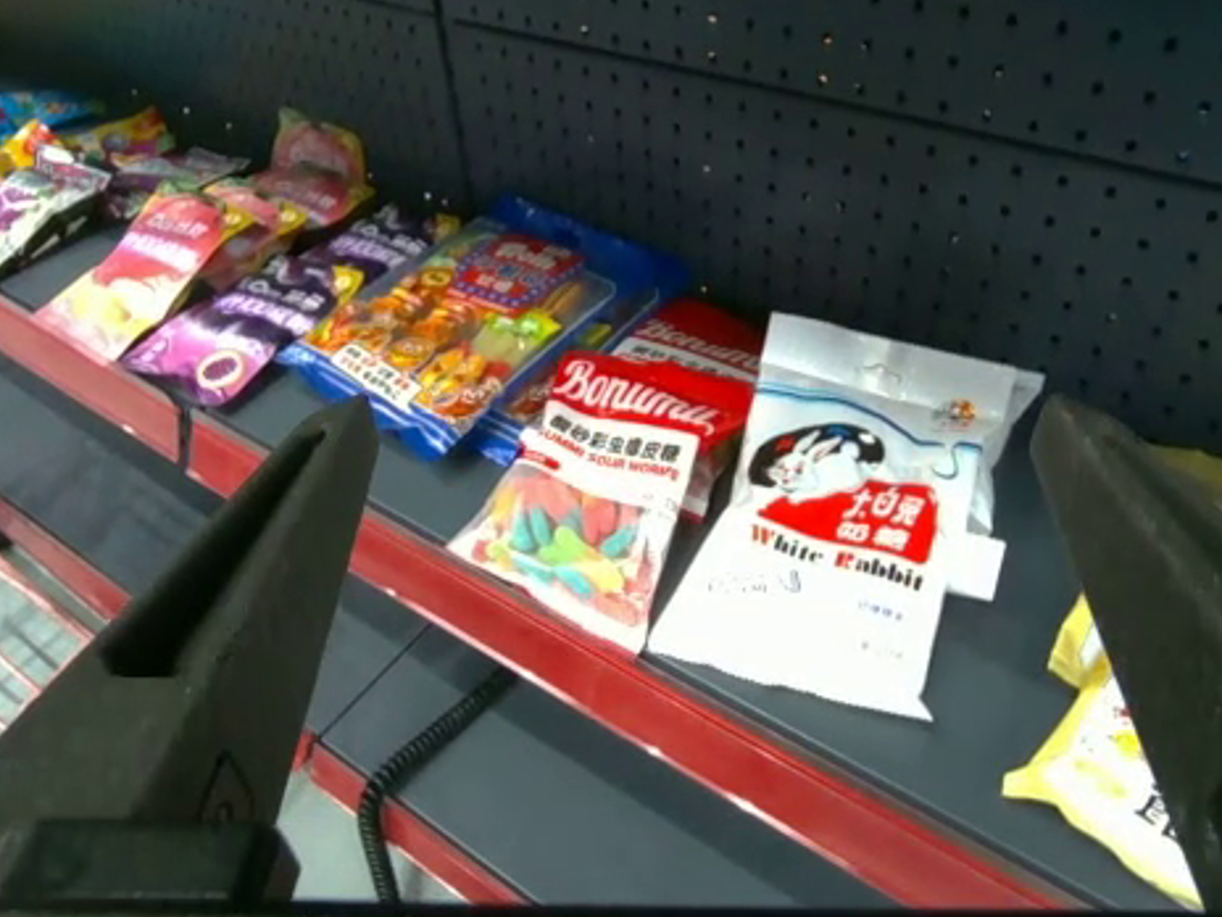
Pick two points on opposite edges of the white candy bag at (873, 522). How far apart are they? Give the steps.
Actual size ≈ 12.5 cm
Opposite edges: (737, 477), (969, 555)
Apparent size = √((969 − 737)² + (555 − 477)²) = 245 px
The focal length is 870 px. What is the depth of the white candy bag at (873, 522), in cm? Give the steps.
Distance from the camera = focal length × actual size / apparent size = 870 × 12.5 / 245 = 44.4 cm
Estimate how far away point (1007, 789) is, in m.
0.387
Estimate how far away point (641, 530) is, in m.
0.472
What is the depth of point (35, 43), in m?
0.992
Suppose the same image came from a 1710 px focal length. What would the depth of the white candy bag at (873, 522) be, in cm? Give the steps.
Distance from the camera = focal length × actual size / apparent size = 1710 × 12.5 / 245 = 87.2 cm
